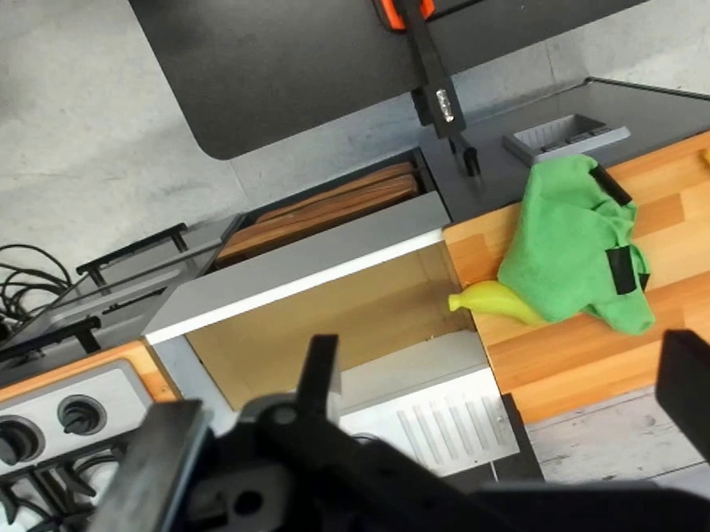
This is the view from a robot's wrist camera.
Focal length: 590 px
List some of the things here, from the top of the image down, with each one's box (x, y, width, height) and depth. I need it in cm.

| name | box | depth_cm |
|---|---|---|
| green cloth | [498, 155, 157, 179] | 51.0 |
| yellow toy banana | [448, 280, 98, 45] | 54.3 |

